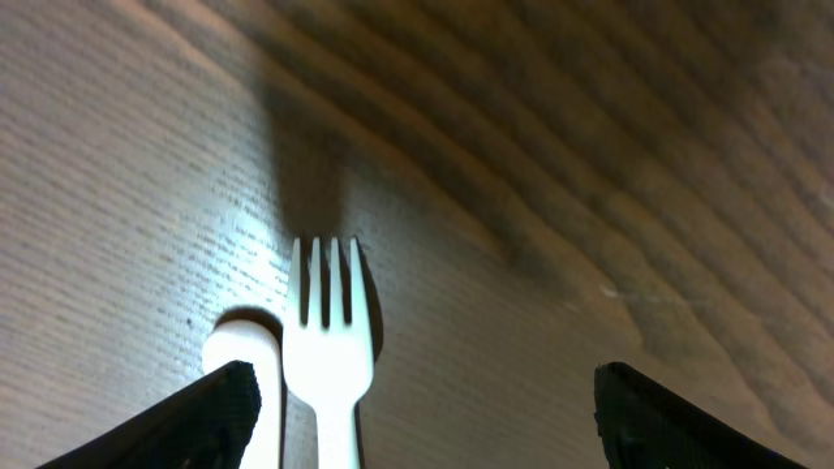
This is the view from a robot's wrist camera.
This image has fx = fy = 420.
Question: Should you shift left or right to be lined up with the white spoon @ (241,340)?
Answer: Pretty sure it's left.

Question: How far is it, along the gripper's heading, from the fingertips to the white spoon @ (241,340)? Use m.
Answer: The white spoon @ (241,340): 0.031 metres.

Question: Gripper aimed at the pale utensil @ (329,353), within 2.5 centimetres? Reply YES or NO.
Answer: NO.

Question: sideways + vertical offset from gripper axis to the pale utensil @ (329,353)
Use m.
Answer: Go 0.028 metres to the left and 0.021 metres down.

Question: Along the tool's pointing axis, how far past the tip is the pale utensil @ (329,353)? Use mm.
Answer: I'd say 33 millimetres.

